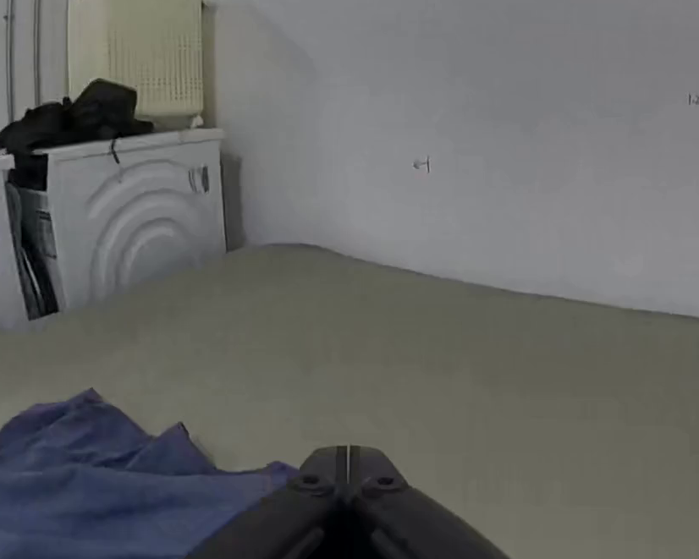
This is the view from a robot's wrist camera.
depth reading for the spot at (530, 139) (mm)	1001
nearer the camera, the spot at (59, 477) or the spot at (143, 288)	spot at (59, 477)
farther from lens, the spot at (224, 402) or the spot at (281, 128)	spot at (281, 128)
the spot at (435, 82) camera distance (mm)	1080
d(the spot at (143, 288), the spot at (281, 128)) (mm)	638
